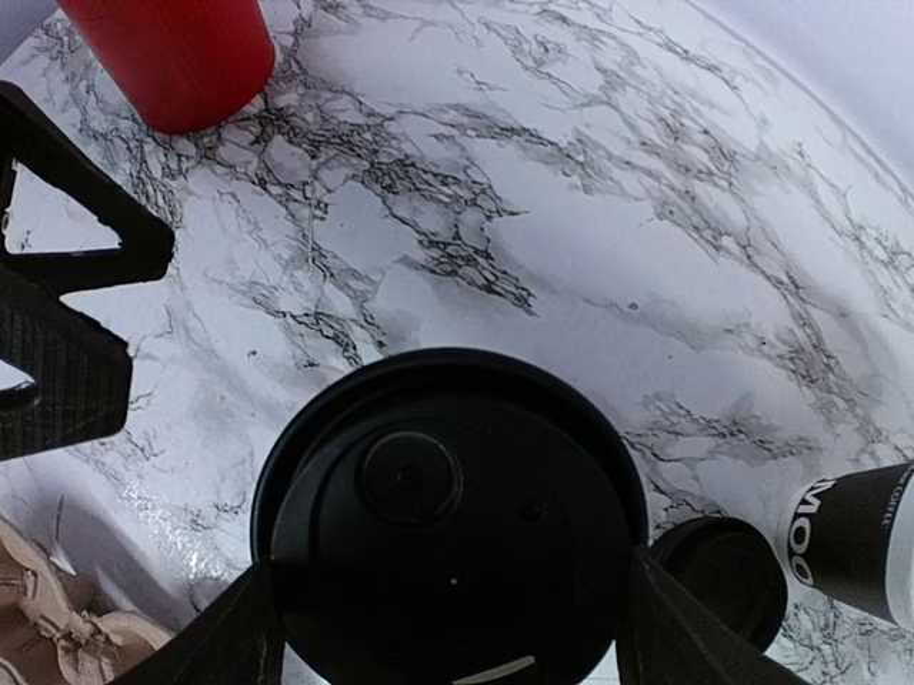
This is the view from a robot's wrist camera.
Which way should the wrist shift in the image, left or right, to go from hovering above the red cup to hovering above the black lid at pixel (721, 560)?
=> right
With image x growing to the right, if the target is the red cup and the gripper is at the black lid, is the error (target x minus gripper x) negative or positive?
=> negative
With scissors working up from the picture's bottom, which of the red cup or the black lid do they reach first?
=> the black lid
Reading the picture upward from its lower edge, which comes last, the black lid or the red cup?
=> the red cup
